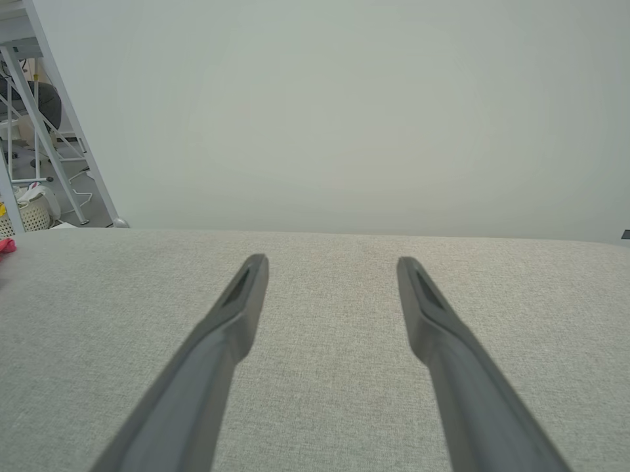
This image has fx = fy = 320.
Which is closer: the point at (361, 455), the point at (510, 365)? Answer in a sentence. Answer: For the point at (361, 455) versus the point at (510, 365), closer to the camera is the point at (361, 455).
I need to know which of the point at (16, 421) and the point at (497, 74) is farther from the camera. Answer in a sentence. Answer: Of the point at (16, 421) and the point at (497, 74), the one sitting further away is the point at (497, 74).
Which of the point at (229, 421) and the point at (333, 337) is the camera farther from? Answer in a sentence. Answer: In terms of distance to the camera, between the point at (229, 421) and the point at (333, 337) the larger belongs to the point at (333, 337).
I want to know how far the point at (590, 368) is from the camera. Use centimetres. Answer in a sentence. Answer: The point at (590, 368) is at a depth of 24.3 cm.
